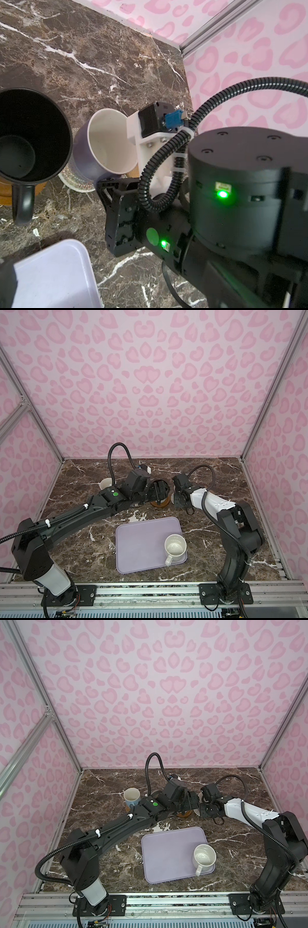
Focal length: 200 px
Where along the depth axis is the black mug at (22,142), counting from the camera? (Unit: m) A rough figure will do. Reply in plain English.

0.24 m from the camera.

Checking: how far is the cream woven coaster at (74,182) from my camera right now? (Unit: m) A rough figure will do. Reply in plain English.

Looks like 0.29 m.

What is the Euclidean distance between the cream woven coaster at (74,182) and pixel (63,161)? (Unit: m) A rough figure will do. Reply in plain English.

About 0.12 m apart.

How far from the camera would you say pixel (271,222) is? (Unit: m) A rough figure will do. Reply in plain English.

0.12 m from the camera.

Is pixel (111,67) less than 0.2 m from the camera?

nope

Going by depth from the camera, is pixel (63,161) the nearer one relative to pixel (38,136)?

yep

